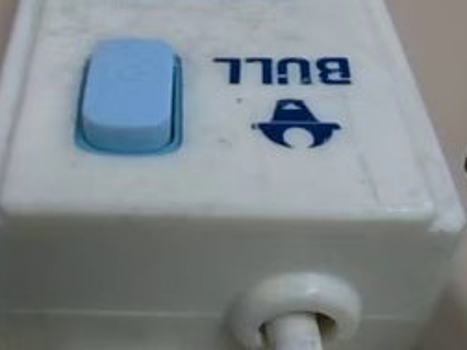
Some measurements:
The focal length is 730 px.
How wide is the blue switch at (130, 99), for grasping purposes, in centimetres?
1 cm
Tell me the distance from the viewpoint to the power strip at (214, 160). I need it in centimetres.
8 cm
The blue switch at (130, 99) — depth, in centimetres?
9 cm
